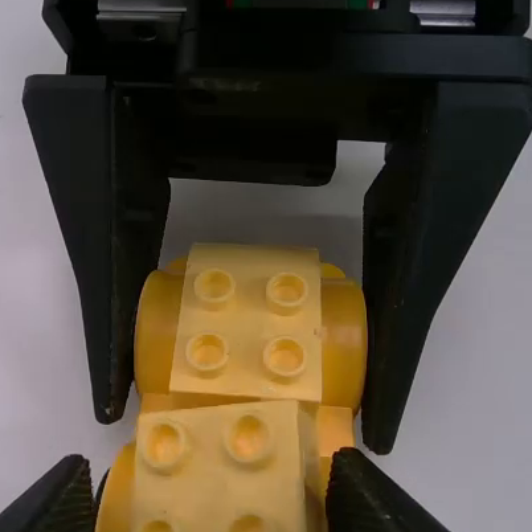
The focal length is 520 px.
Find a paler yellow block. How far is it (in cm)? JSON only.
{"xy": [225, 504], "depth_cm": 8.9}
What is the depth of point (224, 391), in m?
0.11
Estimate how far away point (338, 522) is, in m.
0.09
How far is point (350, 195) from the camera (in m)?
0.18
